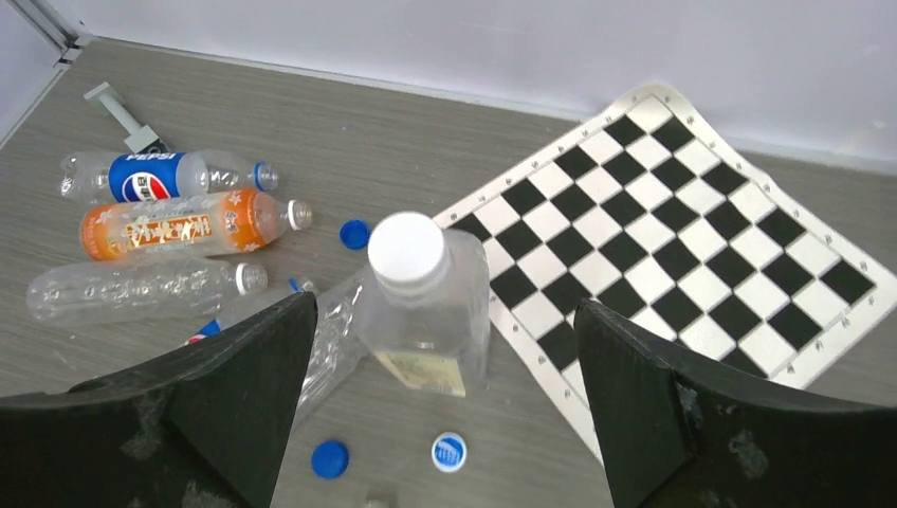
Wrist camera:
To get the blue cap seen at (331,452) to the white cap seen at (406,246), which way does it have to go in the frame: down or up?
Up.
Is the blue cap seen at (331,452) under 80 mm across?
Yes.
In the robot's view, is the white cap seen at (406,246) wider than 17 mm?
Yes.
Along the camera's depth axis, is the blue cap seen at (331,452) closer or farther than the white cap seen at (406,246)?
Farther.
